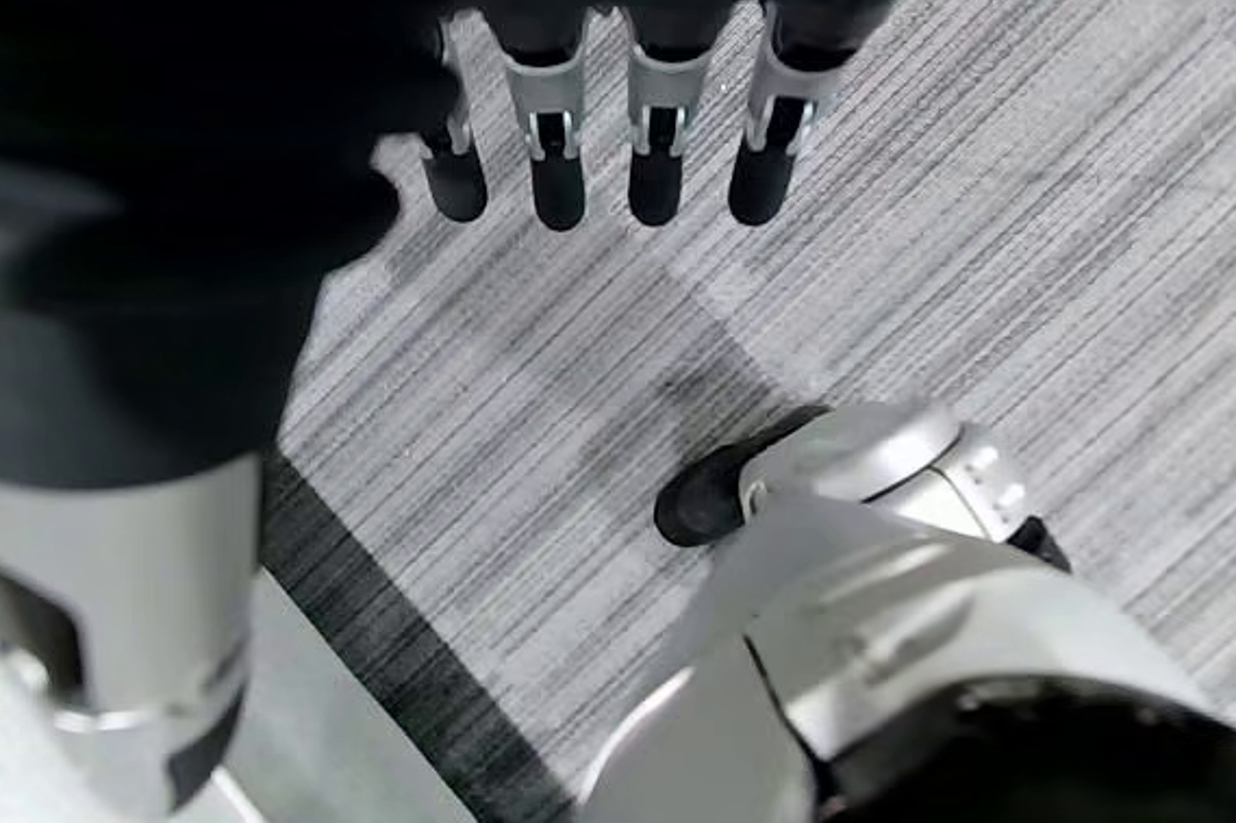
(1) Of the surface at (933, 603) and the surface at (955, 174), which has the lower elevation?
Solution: The surface at (955, 174)
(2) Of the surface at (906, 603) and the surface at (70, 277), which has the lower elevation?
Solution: The surface at (906, 603)
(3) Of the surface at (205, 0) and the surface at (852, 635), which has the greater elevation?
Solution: The surface at (205, 0)
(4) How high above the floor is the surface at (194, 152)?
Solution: 20.6 in
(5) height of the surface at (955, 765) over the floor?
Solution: 17.8 in
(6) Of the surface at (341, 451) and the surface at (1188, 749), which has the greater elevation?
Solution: The surface at (1188, 749)
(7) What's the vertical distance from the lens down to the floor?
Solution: 22.6 in
